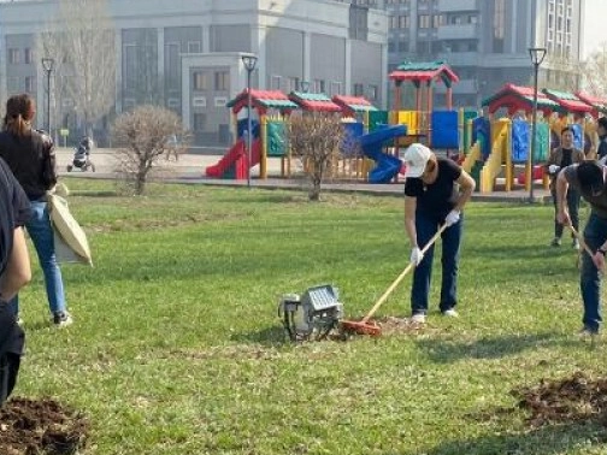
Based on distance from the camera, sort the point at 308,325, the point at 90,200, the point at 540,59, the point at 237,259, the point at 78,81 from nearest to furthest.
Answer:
the point at 308,325 → the point at 237,259 → the point at 90,200 → the point at 540,59 → the point at 78,81

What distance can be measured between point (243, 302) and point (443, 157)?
2278mm

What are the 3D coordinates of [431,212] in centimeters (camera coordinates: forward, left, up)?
(772, -109, 13)

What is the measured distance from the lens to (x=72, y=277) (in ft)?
33.8

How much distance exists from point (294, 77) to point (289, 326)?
67411 millimetres

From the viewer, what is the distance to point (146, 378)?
616cm

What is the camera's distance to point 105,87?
2647 inches

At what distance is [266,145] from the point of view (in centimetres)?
3018

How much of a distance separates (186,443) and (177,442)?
0.06 meters

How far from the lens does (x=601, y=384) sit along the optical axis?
543 cm

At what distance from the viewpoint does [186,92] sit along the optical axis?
7105cm

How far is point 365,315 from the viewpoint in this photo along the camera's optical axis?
7.76 metres

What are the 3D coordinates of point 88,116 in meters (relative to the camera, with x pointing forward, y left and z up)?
(66.86, 14.47, 7.65)

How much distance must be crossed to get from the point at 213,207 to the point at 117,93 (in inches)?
2177

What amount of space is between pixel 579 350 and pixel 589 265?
80cm

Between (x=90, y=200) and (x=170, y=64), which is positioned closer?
(x=90, y=200)

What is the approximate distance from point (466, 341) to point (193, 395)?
7.55 ft

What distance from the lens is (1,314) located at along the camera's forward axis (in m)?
2.81

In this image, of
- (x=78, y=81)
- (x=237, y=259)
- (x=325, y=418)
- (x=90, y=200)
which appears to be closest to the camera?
(x=325, y=418)

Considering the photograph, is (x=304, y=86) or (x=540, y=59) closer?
(x=540, y=59)

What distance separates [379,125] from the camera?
3112 centimetres

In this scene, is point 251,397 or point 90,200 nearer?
point 251,397

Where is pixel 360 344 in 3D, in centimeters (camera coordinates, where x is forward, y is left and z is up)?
(693, -44, -88)
